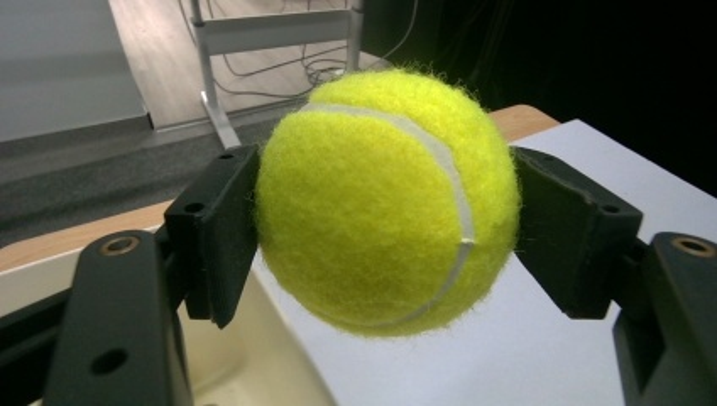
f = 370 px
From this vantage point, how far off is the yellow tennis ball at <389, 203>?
0.08 metres.

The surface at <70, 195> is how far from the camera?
1.29 metres.

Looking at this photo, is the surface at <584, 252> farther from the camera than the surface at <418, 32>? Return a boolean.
False

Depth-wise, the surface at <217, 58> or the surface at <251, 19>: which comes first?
The surface at <251, 19>.

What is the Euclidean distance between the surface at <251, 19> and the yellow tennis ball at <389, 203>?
1.80 metres.

